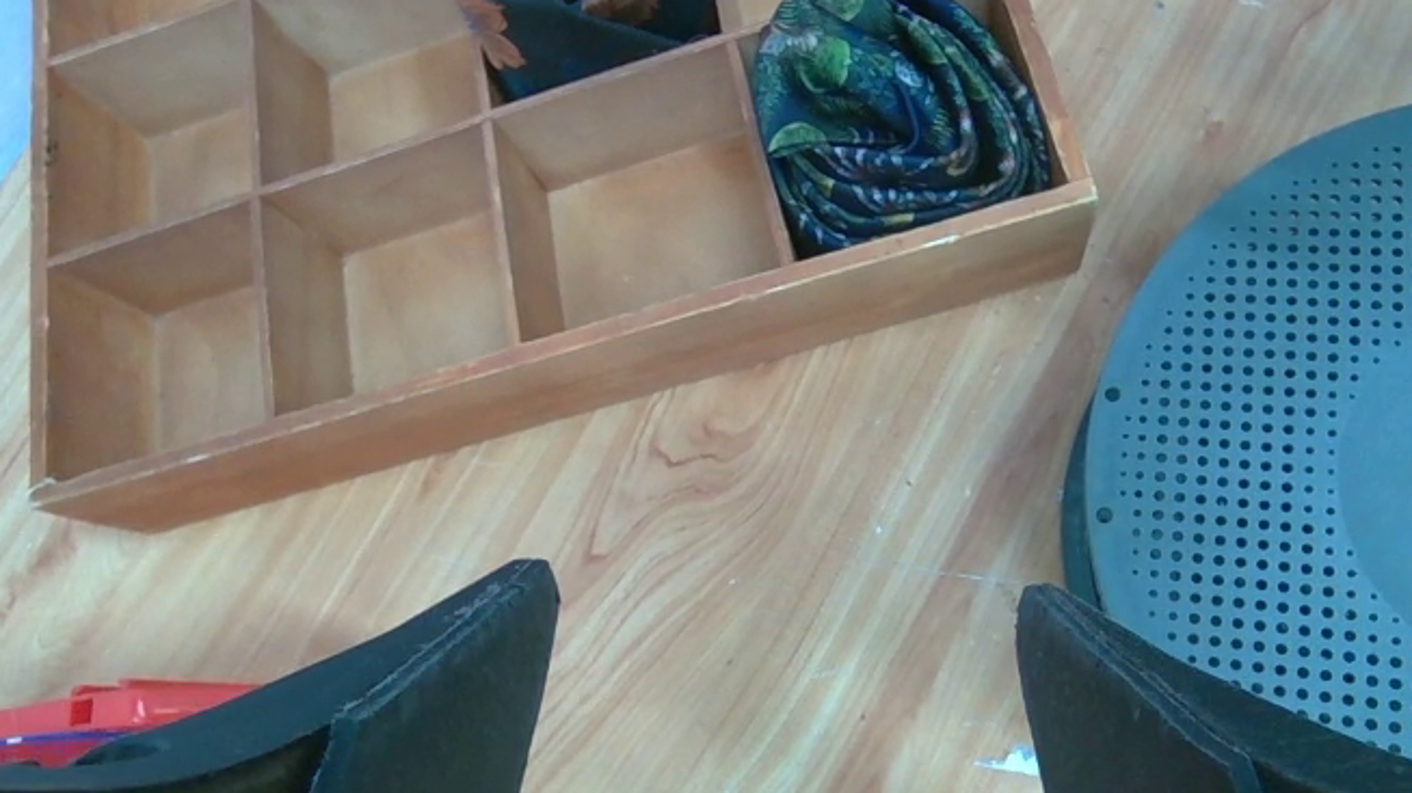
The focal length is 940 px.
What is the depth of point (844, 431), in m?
0.305
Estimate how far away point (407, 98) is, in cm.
36.5
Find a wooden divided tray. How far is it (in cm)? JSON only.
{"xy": [373, 264], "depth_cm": 34.9}
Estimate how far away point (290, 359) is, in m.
0.306
